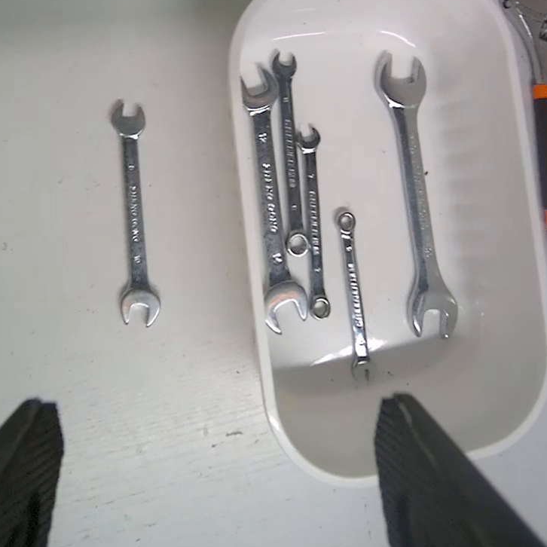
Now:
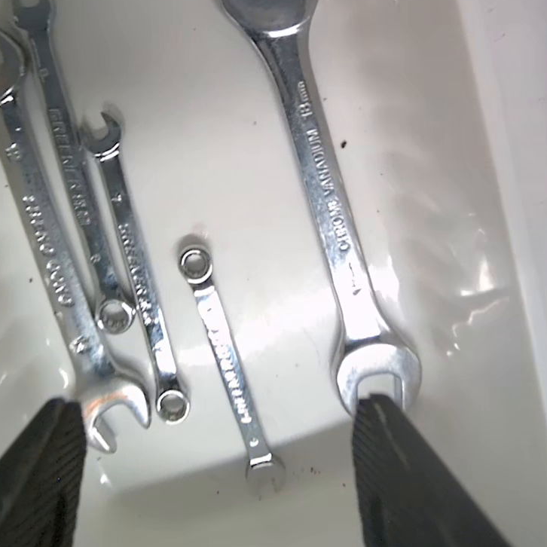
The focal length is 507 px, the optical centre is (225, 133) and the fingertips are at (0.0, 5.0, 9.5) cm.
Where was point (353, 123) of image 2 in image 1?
[434, 161]
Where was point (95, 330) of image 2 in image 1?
[286, 251]
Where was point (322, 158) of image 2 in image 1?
[417, 177]
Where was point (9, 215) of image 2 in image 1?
[253, 173]
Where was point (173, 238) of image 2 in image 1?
[334, 207]
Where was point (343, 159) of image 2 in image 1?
[426, 180]
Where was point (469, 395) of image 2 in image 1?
[489, 322]
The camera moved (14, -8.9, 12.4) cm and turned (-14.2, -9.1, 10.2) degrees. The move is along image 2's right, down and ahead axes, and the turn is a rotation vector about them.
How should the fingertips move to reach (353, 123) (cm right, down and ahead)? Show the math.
Same point in image 1: (434, 161)
Lens distortion: small
With the camera's turn undone = (434, 161) rotated by (14.2, 9.1, -10.2) degrees = (533, -19)
Parallax in x = 533 - 353 = 180 px
Pixels from centre = 533 - 225 = 308 px
Depth = (focal length × move right - pixels from centre × move ahead) / parallax = (507 × 14 - 308 × 12.4) / 180 = (7098 - 3819.2) / 180 = 3278.8 / 180 = 18.2 cm
Right of the camera = (x - centre x) × depth / focal length = (353 - 225) × 18.2 / 507 = 4.6 cm
Down from the camera = (y - centre y) × depth / focal length = (123 - 133) × 18.2 / 507 = -0.4 cm
From the fingertips = (right, down, depth) - fingertips = (4.6, -0.4, 18.2) - (0.0, 5.0, 9.5) = (4.6, -5.4, 8.7) cm
Between the fingers? no
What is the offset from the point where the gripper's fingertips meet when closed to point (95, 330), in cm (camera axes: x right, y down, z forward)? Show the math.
Same point in image 1: (286, 251)
Lens distortion: small
With the camera's turn undone = (286, 251) rotated by (14.2, 9.1, -10.2) degrees = (377, 106)
Parallax in x = 377 - 95 = 282 px
Pixels from centre = 377 - 225 = 152 px
Depth = (focal length × move right - pixels from centre × move ahead) / parallax = (507 × 14 - 152 × 12.4) / 282 = (7098 - 1884.8) / 282 = 5213.2 / 282 = 18.5 cm
Right of the camera ≈ -4.7 cm
Down from the camera ≈ 6.7 cm
From the fingertips = (right, down, depth) - fingertips = (-4.7, 6.7, 18.5) - (0.0, 5.0, 9.5) = (-4.7, 1.7, 9.0) cm
Between the fingers? no
